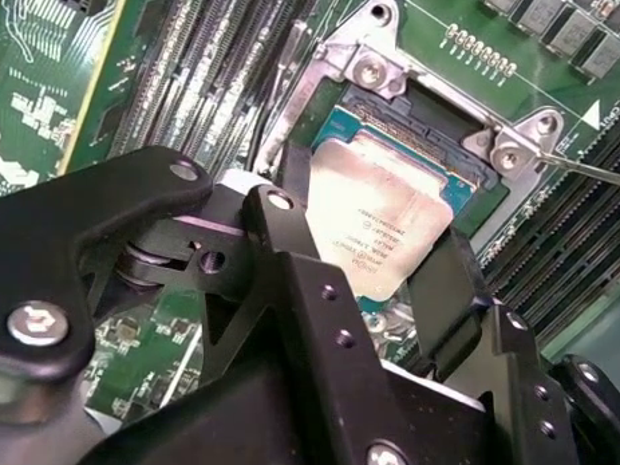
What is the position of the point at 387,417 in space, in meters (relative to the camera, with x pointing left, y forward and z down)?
(-0.010, 0.070, 0.025)

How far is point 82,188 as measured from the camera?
0.091m

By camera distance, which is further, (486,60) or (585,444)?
(486,60)

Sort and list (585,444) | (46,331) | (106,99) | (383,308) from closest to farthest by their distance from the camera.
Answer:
1. (46,331)
2. (585,444)
3. (106,99)
4. (383,308)

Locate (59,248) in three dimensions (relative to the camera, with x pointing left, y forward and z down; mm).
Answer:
(36, 76, 2)

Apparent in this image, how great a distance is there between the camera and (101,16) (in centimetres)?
14.5

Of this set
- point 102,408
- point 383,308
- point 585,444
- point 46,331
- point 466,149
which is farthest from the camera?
point 102,408

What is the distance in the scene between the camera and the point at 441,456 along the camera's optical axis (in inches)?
3.08

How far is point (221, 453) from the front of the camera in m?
0.063

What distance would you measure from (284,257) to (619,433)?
2.92 inches

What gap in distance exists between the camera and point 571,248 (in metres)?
0.167

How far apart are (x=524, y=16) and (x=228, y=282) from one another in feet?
0.318

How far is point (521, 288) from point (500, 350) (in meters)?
0.075

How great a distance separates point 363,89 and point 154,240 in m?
0.073

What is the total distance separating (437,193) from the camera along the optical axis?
15.1 centimetres

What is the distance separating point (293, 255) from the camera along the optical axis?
0.307 feet

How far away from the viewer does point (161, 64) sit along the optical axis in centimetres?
14.7

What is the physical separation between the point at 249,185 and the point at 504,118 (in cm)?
7.6

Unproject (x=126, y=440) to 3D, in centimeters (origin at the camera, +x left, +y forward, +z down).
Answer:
(2.1, 6.1, 2.4)

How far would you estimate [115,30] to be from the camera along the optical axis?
11.5 cm

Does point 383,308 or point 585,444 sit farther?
point 383,308

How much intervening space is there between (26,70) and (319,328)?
0.126 m

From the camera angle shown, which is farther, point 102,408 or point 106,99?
point 102,408
